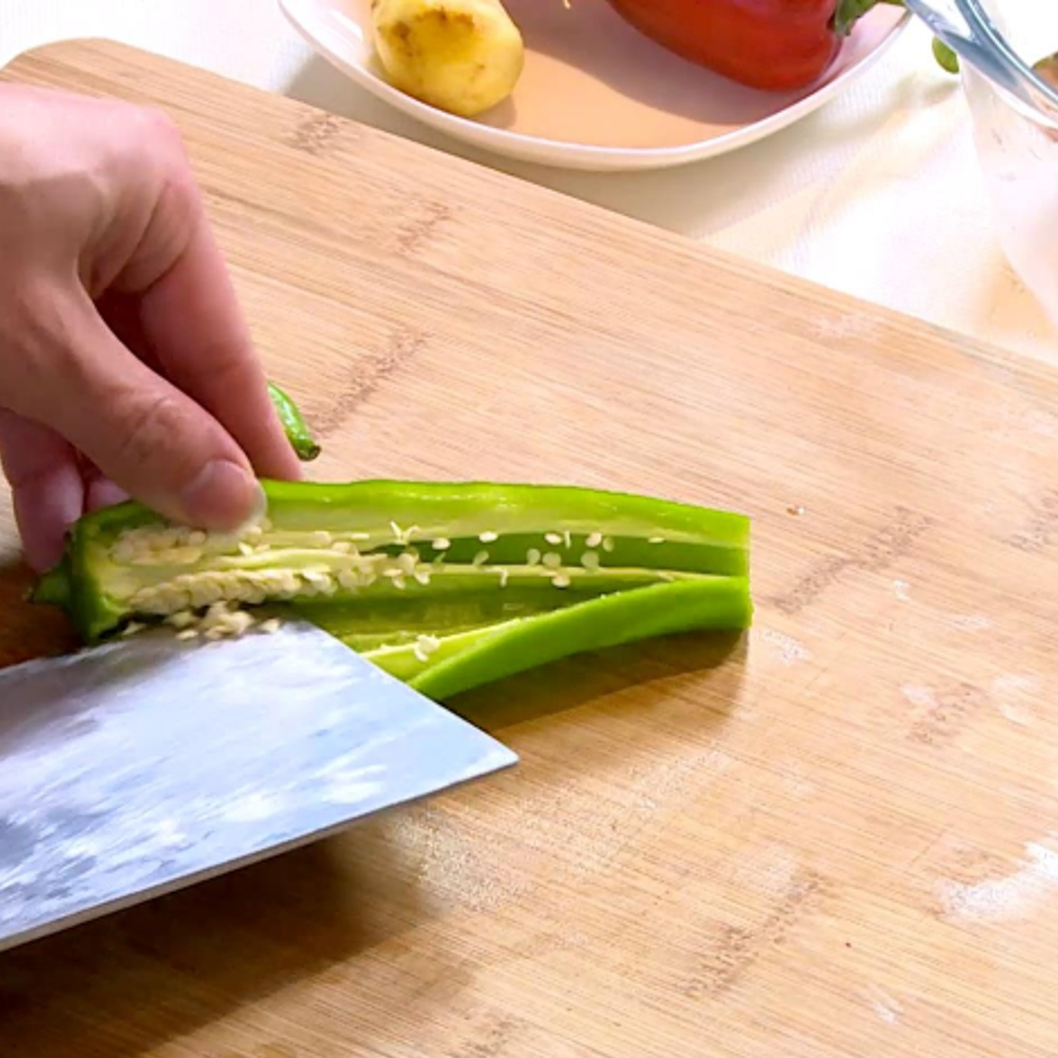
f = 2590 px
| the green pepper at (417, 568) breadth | 4.1 centimeters. |
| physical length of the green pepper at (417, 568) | 14.0 centimeters. |
